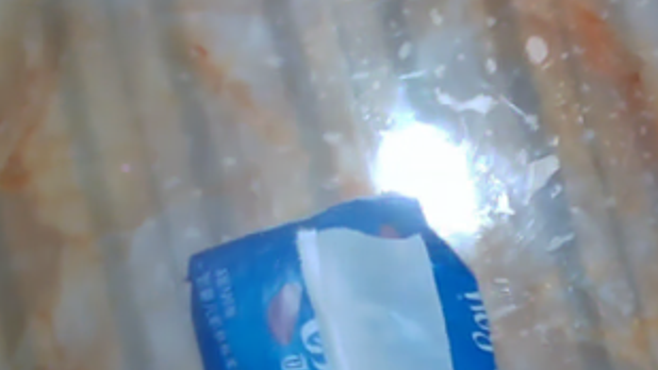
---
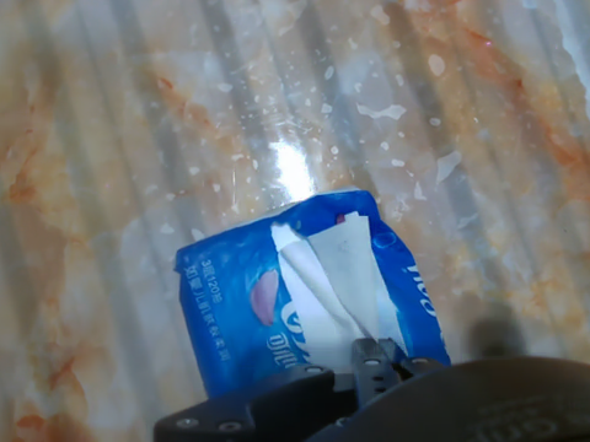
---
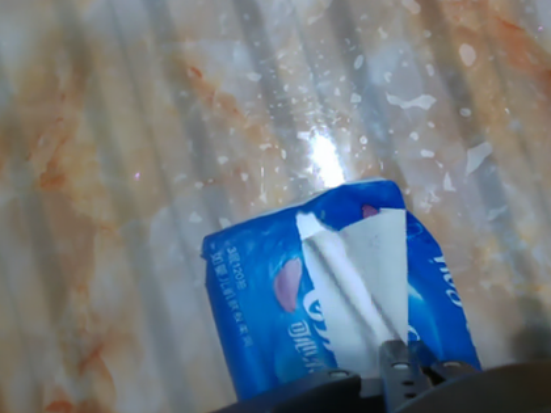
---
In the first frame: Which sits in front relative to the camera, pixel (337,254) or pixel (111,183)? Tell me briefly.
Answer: Pretty sure it's pixel (337,254).
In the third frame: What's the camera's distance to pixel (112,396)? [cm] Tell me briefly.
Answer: Pixel (112,396) sits about 30.2 centimetres away.
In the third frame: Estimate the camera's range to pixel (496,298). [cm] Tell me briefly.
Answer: Approximately 29.3 centimetres.
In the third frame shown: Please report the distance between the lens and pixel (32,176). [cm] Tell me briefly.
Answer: Pixel (32,176) sits about 31.4 centimetres away.
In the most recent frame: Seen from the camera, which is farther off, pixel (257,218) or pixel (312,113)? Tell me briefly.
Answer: My answer is pixel (312,113).
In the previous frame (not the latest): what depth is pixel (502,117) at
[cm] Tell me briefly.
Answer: I'd estimate 29.2 centimetres.
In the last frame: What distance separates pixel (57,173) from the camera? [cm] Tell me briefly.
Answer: Close to 31.3 centimetres.
